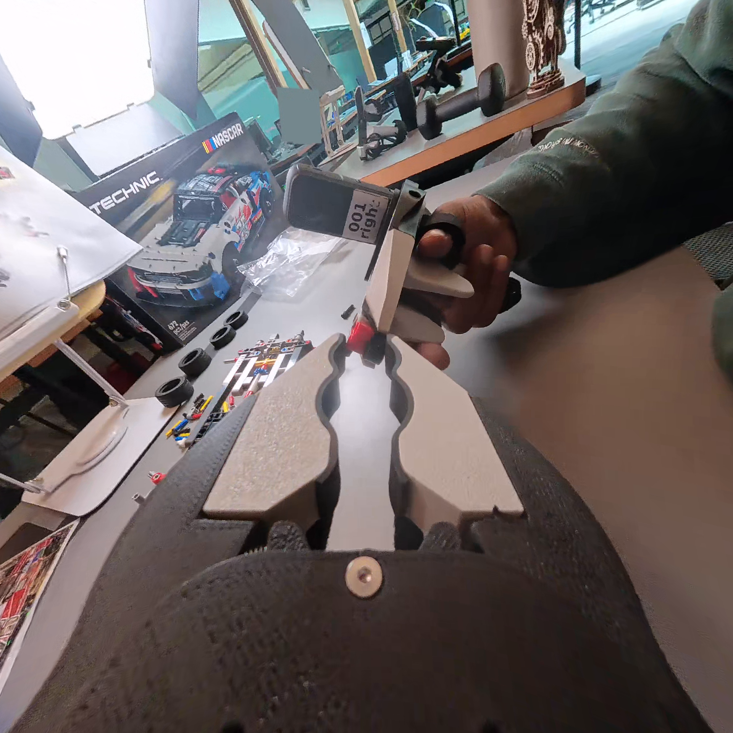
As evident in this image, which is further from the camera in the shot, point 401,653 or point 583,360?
point 583,360

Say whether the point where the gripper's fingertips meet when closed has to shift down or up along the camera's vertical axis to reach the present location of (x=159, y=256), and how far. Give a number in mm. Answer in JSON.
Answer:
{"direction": "up", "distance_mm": 176}

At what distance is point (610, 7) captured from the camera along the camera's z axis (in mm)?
3678

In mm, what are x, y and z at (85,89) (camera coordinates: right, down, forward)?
(-439, -433, 480)

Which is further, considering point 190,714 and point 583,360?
point 583,360

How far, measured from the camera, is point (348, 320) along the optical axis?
1.294 ft

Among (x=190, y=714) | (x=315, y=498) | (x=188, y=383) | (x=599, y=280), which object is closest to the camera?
(x=190, y=714)

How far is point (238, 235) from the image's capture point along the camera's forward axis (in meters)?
0.620

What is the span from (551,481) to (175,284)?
647mm

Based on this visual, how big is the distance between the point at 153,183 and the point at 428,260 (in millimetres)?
563

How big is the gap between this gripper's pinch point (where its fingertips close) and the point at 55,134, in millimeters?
707

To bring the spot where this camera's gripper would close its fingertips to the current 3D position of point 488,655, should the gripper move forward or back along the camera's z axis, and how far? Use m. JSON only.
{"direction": "back", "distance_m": 0.110}

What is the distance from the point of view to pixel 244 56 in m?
4.294

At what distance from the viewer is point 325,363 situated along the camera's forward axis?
0.364 ft

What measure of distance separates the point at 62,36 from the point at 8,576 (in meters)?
0.660

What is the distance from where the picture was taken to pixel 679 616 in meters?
0.122

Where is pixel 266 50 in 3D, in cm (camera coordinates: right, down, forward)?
(-132.9, -419.1, 408.0)

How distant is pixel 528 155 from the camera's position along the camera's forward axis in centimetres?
25.8

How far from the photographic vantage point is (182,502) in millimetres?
65

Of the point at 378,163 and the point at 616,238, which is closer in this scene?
the point at 616,238

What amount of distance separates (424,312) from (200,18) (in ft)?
20.746

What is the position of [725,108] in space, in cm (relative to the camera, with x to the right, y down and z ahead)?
(26.8, -19.3, 23.0)

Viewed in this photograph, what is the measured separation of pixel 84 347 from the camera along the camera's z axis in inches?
74.18

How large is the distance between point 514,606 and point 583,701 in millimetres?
11

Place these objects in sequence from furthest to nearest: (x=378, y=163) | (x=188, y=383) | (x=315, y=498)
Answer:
1. (x=378, y=163)
2. (x=188, y=383)
3. (x=315, y=498)

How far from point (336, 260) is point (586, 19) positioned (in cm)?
581.9

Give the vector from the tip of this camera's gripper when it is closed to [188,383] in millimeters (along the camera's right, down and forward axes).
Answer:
(-249, 39, 278)
